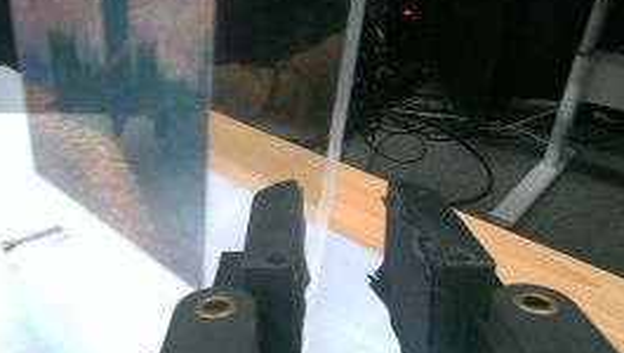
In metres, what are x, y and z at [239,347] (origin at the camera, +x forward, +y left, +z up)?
(0.060, 0.009, -0.020)

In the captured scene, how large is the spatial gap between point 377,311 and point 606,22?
4.761ft

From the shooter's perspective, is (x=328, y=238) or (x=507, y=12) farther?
(x=507, y=12)

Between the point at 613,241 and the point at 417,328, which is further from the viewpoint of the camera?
the point at 613,241

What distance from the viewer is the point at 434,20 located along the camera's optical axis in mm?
1797

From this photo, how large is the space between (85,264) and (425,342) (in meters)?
0.294

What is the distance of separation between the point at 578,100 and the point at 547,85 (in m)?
0.377

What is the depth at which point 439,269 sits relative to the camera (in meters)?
0.075

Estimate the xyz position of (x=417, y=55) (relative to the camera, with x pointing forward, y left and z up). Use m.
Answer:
(1.945, -0.396, 0.454)

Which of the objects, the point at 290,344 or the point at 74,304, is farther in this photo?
the point at 74,304

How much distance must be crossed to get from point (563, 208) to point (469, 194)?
9.98 inches

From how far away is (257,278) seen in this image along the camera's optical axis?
73 mm

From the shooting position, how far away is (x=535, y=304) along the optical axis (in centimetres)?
7.0

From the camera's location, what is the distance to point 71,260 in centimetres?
32.6

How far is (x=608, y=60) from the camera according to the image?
53.84 inches

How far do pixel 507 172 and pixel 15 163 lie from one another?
1457 mm

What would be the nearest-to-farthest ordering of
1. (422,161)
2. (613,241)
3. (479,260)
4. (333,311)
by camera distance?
(479,260) < (333,311) < (613,241) < (422,161)

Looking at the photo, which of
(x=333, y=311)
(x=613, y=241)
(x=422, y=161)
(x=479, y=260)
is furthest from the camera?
(x=422, y=161)

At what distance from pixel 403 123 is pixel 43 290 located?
166.0 centimetres

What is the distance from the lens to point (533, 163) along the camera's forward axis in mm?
1643

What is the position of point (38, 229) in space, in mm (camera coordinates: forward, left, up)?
(351, 191, -37)

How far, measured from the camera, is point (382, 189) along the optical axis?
42.5cm

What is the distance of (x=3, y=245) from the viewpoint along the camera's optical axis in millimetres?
335
